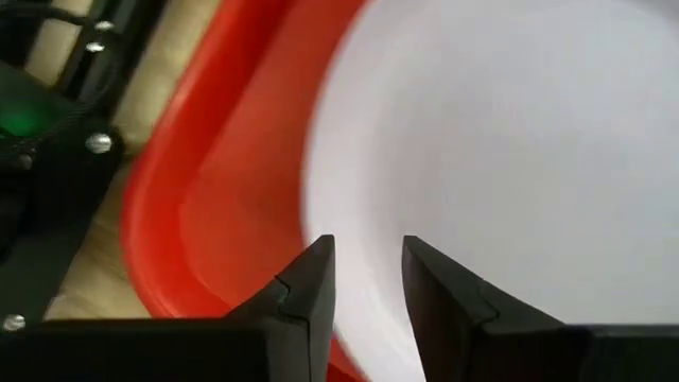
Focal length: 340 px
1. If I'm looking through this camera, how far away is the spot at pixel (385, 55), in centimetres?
Close to 15.2 centimetres.
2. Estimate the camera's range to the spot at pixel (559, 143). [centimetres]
That's 16.2 centimetres.
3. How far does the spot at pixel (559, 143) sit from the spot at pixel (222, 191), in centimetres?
Estimated: 16.9 centimetres.
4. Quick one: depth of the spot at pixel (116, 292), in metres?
Around 0.195 metres.
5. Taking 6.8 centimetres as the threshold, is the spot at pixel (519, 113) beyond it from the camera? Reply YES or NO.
YES
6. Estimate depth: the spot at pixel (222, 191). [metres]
Roughly 0.180 metres from the viewpoint.
